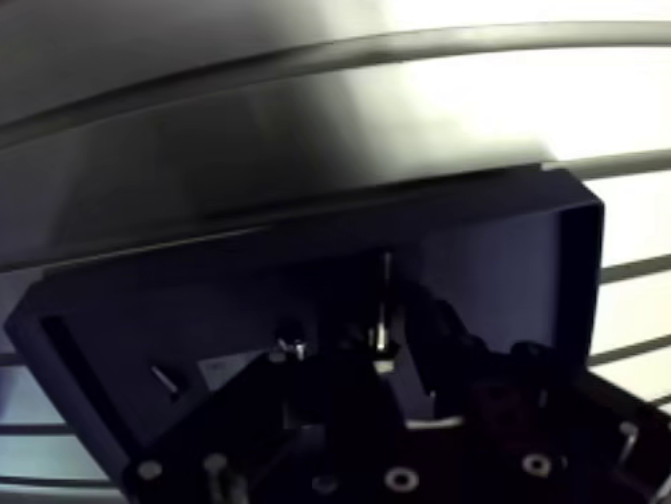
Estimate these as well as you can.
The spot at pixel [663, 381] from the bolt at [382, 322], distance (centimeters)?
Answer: That's roughly 18.1 centimeters.
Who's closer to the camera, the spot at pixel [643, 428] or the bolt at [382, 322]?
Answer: Closer: the spot at pixel [643, 428]
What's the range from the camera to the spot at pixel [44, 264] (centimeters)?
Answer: 18.0 centimeters.
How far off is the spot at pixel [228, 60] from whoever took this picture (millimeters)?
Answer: It's 153 millimeters away.
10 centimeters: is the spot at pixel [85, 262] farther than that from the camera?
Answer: yes
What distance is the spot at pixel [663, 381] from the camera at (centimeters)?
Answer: Approximately 23.8 centimeters.
